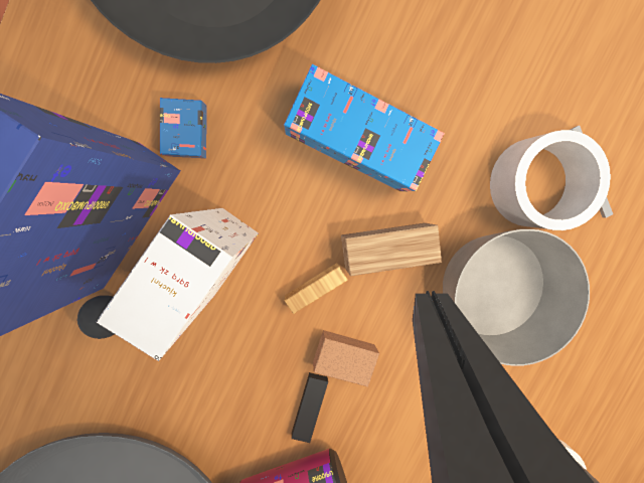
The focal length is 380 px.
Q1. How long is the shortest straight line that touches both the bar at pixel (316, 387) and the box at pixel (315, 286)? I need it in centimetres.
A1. about 8 cm

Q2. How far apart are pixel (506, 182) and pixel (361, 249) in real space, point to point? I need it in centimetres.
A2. about 16 cm

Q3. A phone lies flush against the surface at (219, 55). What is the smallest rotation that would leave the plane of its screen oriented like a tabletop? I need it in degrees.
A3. about 43°

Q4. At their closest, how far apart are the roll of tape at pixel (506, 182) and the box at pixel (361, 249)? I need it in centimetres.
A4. about 8 cm

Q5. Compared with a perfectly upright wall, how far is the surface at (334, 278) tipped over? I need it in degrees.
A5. about 89°

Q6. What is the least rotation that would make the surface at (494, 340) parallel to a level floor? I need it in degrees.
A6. about 78°

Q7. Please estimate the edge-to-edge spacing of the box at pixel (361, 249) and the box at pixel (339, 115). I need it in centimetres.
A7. about 4 cm

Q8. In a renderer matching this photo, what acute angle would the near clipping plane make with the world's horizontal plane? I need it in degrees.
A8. about 8°

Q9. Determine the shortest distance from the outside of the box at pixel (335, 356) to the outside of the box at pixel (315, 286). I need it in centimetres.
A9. about 4 cm

